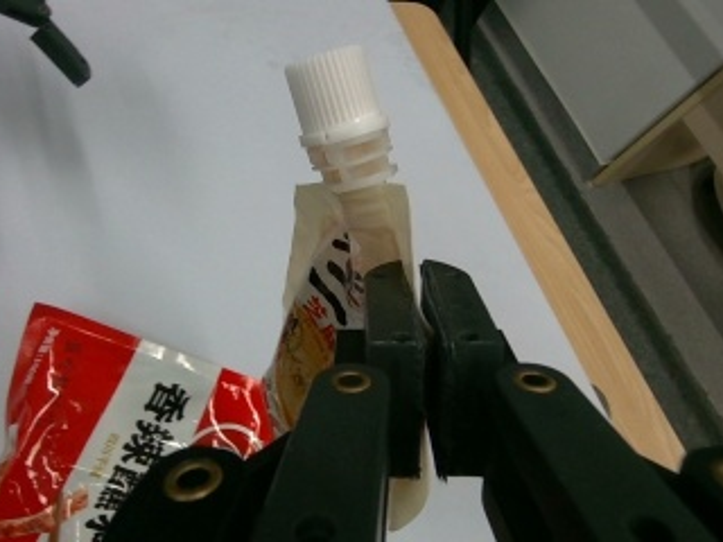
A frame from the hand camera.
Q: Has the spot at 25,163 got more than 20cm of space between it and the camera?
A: yes
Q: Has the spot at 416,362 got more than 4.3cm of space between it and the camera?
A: yes
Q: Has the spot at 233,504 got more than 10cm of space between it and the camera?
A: no
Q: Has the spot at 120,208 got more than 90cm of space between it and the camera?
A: no
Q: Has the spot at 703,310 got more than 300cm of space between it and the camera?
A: no
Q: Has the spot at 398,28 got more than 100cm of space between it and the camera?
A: no
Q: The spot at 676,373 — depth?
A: 130.6cm
